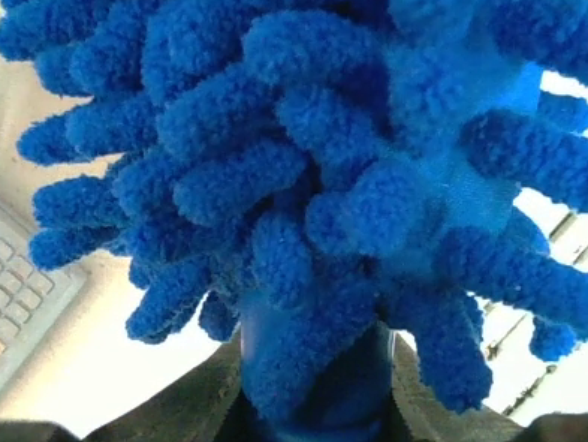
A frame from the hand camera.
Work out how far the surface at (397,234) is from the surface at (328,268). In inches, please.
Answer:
0.5 in
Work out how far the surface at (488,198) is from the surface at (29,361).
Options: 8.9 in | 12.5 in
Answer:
12.5 in
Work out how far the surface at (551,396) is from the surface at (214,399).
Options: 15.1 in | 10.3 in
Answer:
10.3 in
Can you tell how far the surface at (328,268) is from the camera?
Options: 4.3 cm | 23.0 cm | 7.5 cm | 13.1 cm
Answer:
7.5 cm
